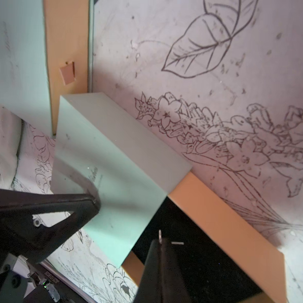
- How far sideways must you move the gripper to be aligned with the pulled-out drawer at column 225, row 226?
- Right 3.4 centimeters
